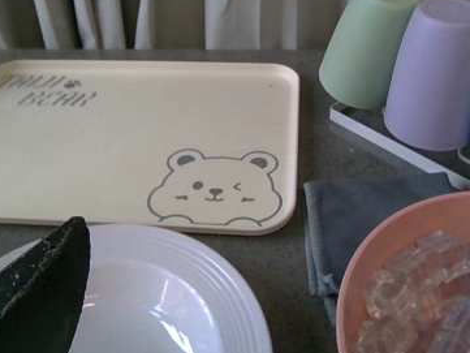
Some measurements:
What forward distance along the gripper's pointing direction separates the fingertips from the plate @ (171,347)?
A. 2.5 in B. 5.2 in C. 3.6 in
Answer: B. 5.2 in
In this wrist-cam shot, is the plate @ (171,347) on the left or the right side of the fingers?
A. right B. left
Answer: B. left
